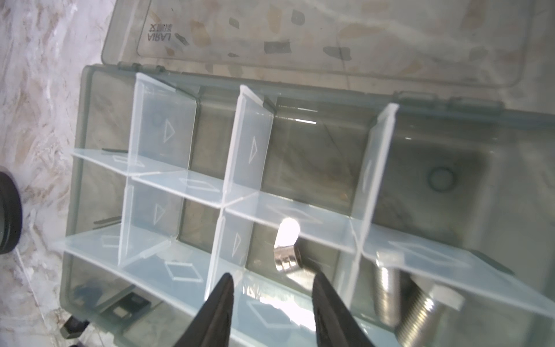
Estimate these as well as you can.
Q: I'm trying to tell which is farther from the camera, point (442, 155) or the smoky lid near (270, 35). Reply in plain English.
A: Probably the smoky lid near (270, 35).
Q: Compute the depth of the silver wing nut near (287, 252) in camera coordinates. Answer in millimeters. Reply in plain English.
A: Roughly 142 mm.
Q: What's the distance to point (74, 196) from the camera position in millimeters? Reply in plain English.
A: It's roughly 163 mm from the lens.
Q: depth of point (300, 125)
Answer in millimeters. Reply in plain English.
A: 148 mm or so.
